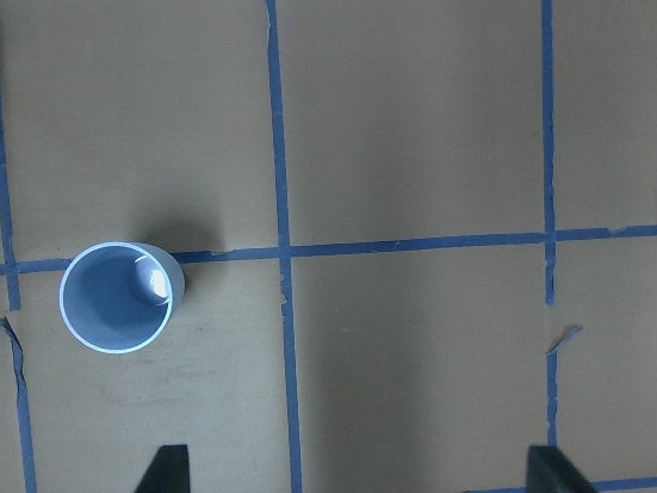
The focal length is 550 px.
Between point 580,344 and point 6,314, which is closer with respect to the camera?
point 6,314

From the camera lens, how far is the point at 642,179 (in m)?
0.509

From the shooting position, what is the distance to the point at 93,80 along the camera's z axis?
1.548 ft

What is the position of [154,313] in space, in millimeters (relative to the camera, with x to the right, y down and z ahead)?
(-152, 58, 476)

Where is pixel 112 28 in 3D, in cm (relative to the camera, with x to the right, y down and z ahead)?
(-18.4, -18.6, 47.0)

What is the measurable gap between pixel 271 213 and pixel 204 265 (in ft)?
0.247

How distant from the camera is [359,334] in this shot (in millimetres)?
499

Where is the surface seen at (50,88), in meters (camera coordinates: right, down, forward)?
(-0.238, -0.135, 0.470)

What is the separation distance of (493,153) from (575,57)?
0.361 ft

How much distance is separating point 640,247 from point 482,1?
262 millimetres

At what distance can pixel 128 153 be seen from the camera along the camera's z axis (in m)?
0.477

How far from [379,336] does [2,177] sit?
0.358 metres

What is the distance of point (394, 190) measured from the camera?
495 mm

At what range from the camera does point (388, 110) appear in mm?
491

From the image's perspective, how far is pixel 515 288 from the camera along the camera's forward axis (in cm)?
50.6

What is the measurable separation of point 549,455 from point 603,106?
0.448m

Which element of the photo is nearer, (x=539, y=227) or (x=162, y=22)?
(x=162, y=22)

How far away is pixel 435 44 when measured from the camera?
0.490 metres

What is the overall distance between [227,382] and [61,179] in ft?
0.754

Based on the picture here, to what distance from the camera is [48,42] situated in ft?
1.533
